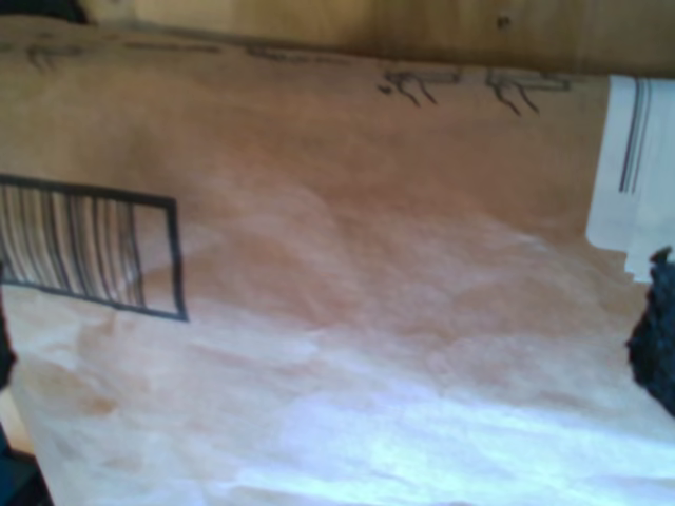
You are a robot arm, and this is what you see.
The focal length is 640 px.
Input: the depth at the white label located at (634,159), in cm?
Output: The depth is 13 centimeters.
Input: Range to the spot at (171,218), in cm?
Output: Its depth is about 17 centimeters.
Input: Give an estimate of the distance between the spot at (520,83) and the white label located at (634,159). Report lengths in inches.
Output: My estimate is 1 inch.
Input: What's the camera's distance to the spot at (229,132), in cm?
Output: About 16 centimeters.
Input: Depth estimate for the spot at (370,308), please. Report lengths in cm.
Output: Close to 16 centimeters.
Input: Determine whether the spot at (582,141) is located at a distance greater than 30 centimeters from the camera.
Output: No
